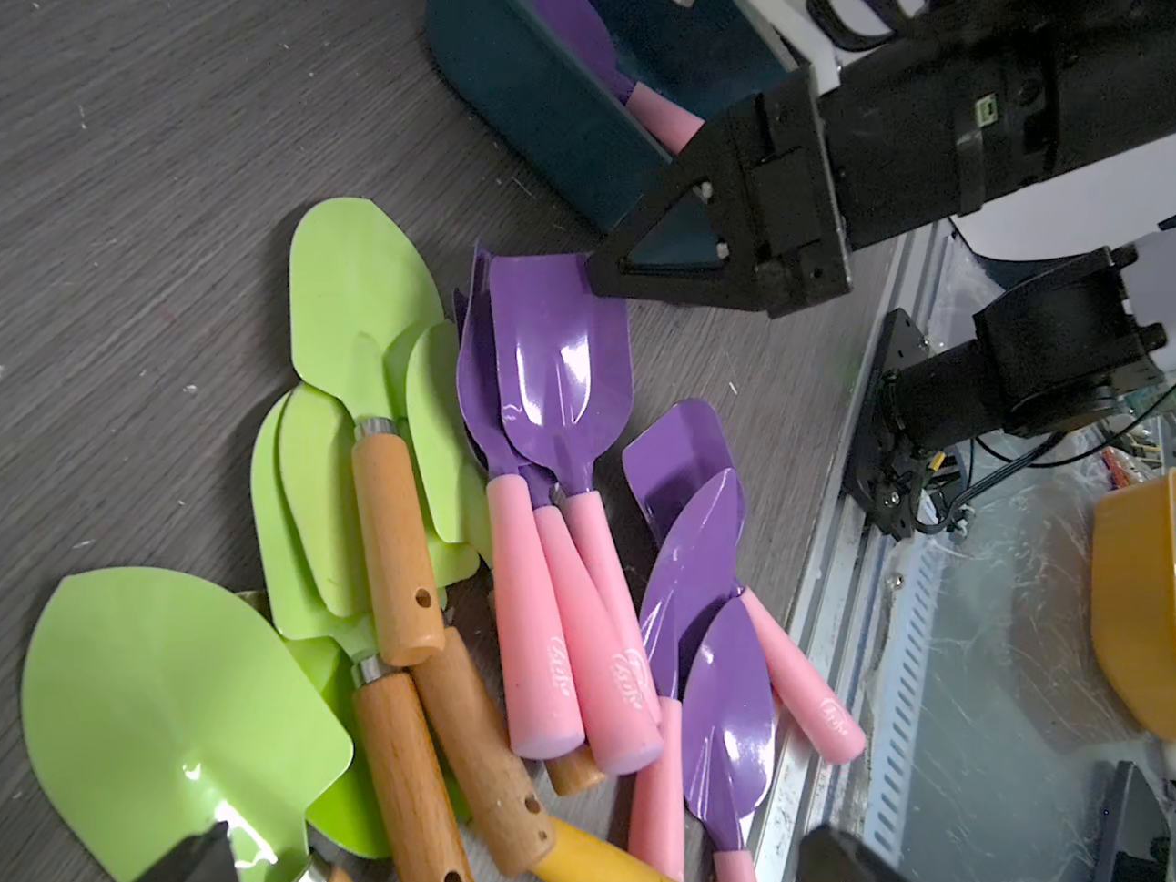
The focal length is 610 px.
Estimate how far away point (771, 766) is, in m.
0.307
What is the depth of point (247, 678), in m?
0.186
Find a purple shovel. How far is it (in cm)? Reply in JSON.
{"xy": [564, 361], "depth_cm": 27.4}
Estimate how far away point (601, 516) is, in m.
0.260
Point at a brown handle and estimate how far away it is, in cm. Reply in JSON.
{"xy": [437, 881], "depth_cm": 18.2}
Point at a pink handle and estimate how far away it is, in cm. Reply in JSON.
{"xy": [837, 737], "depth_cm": 31.3}
